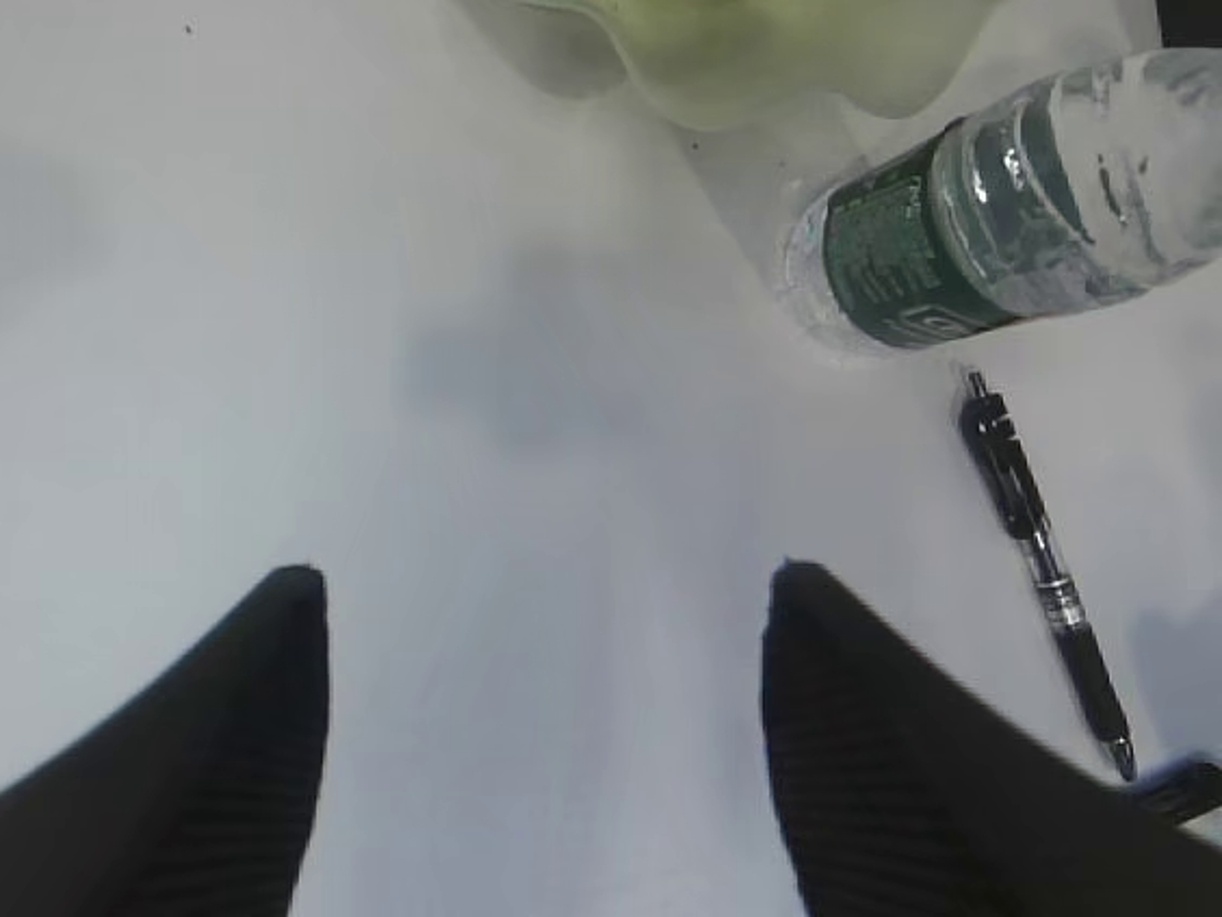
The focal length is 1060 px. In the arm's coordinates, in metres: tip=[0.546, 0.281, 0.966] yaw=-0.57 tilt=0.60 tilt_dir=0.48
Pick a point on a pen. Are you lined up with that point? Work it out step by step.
Pen: pixel (989, 430)
Going straight down, the gripper lands at: (323, 564)
Error right in the picture ≈ 0.223 m
Error up in the picture ≈ 0.045 m
Picture right, in the arm's axes = (cos(yaw), sin(yaw)) = (cos(-0.57), sin(-0.57)) = (0.842, -0.540)
Picture up, in the arm's axes = (-sin(yaw), cos(yaw)) = (0.540, 0.842)
Move = error right × picture right + error up × picture up = 0.223 × (0.842, -0.540) + 0.045 × (0.540, 0.842) = (0.212, -0.083) m
New position = tip + move = (0.546, 0.281) + (0.212, -0.083) = (0.758, 0.198) m
Distance to move = √(0.212² + (-0.083)²) = 0.228 m
Lined up (within 0.02 m)? 0.228 ≥ 0.02, so no
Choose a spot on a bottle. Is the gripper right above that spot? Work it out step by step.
Bottle: pixel (1064, 200)
Going straight down, the gripper lands at: (323, 564)
Error right in the picture ≈ 0.156 m
Error up in the picture ≈ 0.090 m
Picture right, in the arm's axes = (cos(yaw), sin(yaw)) = (cos(-0.57), sin(-0.57)) = (0.842, -0.540)
Picture up, in the arm's axes = (-sin(yaw), cos(yaw)) = (0.540, 0.842)
Move = error right × picture right + error up × picture up = 0.156 × (0.842, -0.540) + 0.090 × (0.540, 0.842) = (0.180, -0.008) m
New position = tip + move = (0.546, 0.281) + (0.180, -0.008) = (0.726, 0.273) m
Distance to move = √(0.180² + (-0.008)²) = 0.180 m
Lined up (within 0.02 m)? 0.180 ≥ 0.02, so no
